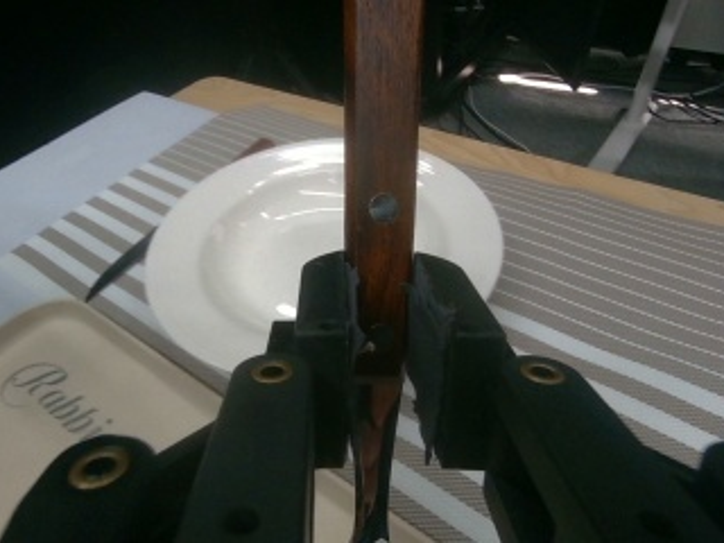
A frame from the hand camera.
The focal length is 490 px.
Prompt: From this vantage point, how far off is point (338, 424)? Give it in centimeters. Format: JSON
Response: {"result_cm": 7.5}

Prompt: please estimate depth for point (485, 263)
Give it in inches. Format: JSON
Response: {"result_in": 10.8}

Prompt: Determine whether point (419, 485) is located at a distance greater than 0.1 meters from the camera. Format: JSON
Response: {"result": true}

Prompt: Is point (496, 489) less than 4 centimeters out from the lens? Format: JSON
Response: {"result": false}

